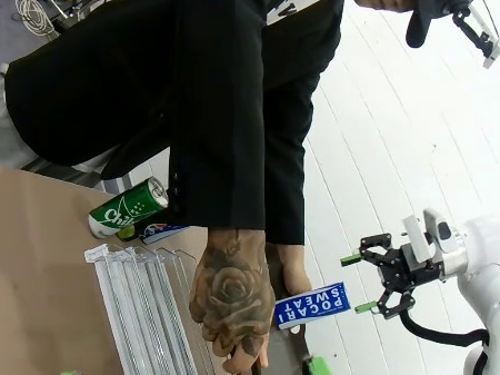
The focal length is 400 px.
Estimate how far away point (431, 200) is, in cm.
186.3
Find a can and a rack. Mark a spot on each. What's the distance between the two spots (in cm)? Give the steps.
Can: pixel (147, 198), depth ≈ 58.2 cm
Rack: pixel (145, 283), depth ≈ 70.7 cm
Difference in the image plane ≈ 13.6 cm
Depth difference = 70.7 - 58.2 = 12.5 cm
Straight-line distance = √(difference in the image plane² + depth difference²) = √(13.6² + 12.5²) = 18.5 cm
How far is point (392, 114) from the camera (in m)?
1.968
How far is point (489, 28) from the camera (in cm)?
176.8
